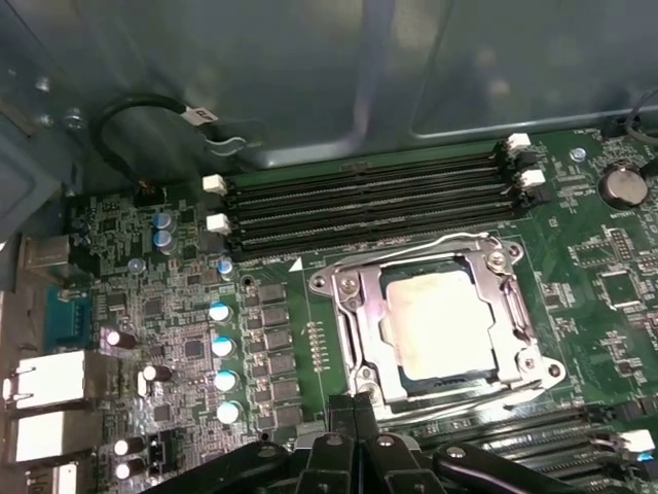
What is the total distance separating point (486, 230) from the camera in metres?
0.198

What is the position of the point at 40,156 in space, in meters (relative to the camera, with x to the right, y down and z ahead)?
(-0.098, -0.032, 0.138)

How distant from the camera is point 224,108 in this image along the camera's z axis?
168mm

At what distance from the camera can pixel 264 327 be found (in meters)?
0.177

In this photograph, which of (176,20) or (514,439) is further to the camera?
(514,439)

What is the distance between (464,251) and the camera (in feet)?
0.620

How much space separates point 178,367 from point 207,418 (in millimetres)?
24

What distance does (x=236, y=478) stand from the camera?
0.087 metres

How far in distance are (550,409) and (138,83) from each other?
0.207 meters

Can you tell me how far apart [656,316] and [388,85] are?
161 millimetres

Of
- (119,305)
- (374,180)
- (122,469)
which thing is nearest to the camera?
(122,469)

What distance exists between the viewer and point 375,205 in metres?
0.199

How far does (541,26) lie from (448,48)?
1.36 inches

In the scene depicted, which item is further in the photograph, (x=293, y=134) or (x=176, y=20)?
(x=293, y=134)

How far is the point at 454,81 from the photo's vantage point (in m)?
0.173

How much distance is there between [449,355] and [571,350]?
58mm

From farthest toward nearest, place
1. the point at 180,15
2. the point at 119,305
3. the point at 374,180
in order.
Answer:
the point at 374,180, the point at 119,305, the point at 180,15

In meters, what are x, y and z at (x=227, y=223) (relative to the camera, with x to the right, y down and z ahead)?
(-0.044, -0.012, 0.180)

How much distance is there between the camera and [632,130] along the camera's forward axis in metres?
0.203

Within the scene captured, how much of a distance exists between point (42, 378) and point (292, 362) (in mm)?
90

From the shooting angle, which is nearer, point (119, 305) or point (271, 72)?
point (271, 72)

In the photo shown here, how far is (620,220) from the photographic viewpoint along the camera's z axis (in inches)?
7.95

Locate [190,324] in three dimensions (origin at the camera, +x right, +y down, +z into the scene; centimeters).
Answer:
(-6.0, 3.2, 17.9)
